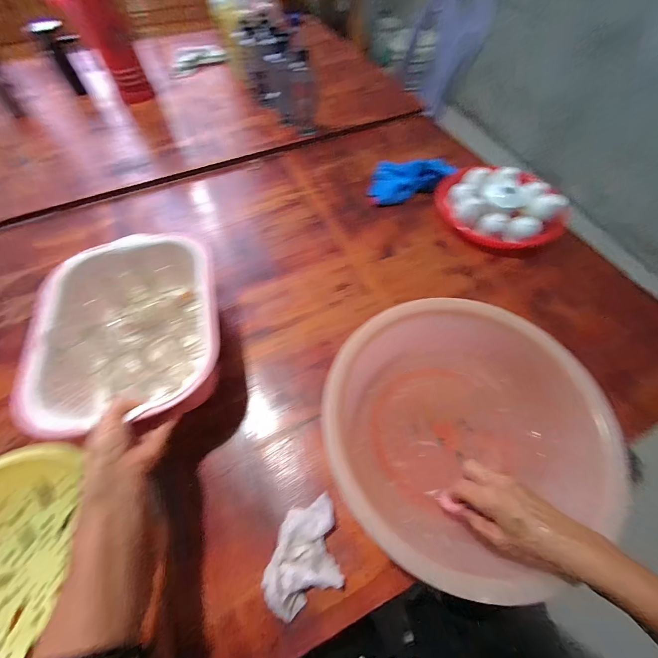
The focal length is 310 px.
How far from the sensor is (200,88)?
3.417 feet

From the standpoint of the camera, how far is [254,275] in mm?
616

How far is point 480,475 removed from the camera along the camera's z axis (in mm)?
343

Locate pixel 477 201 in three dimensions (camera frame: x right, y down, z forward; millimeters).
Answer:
(310, -267, 640)

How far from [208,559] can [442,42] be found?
5.434 ft

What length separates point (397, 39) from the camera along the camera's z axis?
1912 mm

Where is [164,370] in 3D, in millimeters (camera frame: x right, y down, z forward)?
(-254, 63, 471)

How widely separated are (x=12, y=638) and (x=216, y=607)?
0.235m

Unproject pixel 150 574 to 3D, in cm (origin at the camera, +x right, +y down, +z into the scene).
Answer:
(-21.6, 29.6, 37.0)

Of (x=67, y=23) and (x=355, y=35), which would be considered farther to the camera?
(x=355, y=35)

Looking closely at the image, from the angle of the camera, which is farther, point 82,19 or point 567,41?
point 567,41

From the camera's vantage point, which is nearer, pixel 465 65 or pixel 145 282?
pixel 145 282

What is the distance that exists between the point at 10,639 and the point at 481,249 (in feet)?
2.873

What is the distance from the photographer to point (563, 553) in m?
0.270

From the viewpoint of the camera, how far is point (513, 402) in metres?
0.443

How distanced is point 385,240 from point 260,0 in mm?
816

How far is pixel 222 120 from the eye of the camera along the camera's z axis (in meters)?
0.900

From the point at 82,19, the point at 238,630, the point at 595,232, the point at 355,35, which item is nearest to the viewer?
the point at 238,630

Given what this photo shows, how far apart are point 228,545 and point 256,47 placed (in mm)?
1096

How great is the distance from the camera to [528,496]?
30.5cm

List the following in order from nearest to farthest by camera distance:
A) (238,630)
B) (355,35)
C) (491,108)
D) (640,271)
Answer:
(238,630)
(640,271)
(491,108)
(355,35)

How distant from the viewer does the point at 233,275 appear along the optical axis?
61.4 cm

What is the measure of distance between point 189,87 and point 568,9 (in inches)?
52.26
